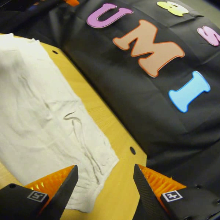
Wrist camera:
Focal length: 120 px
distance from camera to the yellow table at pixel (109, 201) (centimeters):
24.4
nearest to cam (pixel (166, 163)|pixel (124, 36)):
pixel (124, 36)
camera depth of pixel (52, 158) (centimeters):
22.5
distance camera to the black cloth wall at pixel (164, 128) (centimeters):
66.6
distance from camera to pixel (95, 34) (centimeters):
66.6
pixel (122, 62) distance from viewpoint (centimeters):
70.0
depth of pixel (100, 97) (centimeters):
83.1
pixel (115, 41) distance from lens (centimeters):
64.6
